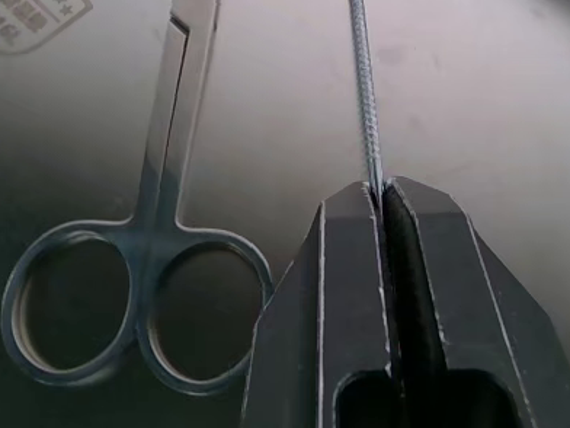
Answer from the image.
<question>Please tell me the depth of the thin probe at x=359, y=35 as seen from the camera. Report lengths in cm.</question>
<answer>12.2 cm.</answer>
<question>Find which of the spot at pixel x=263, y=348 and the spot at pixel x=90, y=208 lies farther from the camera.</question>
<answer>The spot at pixel x=90, y=208.</answer>
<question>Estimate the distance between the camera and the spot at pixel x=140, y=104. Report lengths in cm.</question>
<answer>11.6 cm.</answer>
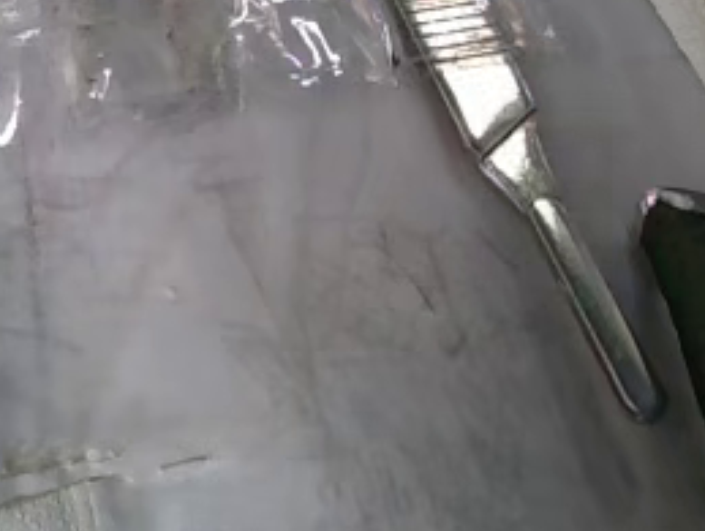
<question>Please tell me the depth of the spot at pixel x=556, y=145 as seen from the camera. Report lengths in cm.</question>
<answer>11.3 cm.</answer>
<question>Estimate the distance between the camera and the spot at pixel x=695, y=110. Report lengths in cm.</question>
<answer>11.6 cm.</answer>
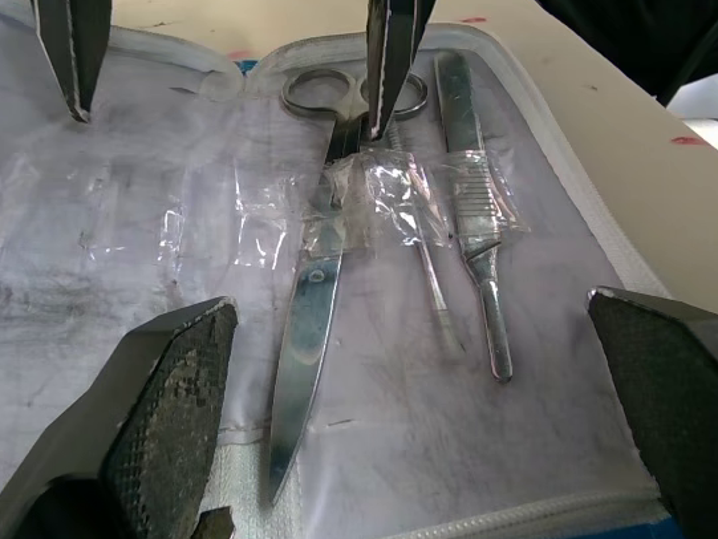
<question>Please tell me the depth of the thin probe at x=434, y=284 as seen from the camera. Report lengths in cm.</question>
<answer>11.0 cm.</answer>
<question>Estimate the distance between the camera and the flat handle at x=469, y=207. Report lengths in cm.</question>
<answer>12.3 cm.</answer>
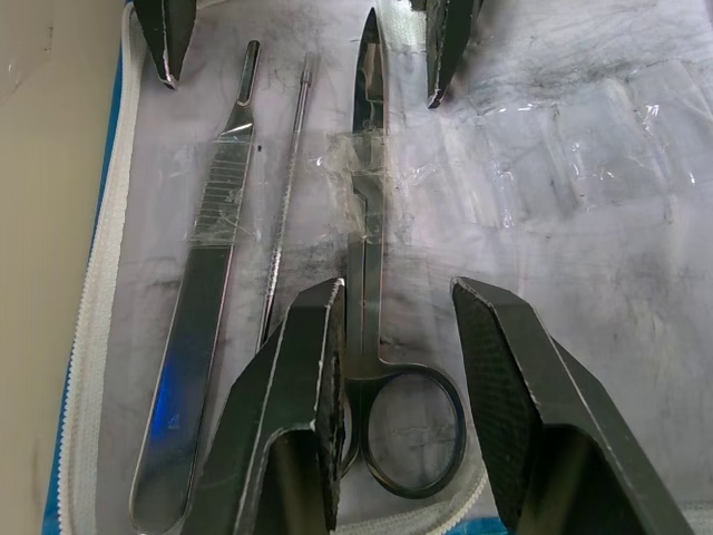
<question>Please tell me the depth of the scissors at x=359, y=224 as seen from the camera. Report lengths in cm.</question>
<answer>11.3 cm.</answer>
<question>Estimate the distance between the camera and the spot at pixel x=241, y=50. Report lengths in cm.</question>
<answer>13.0 cm.</answer>
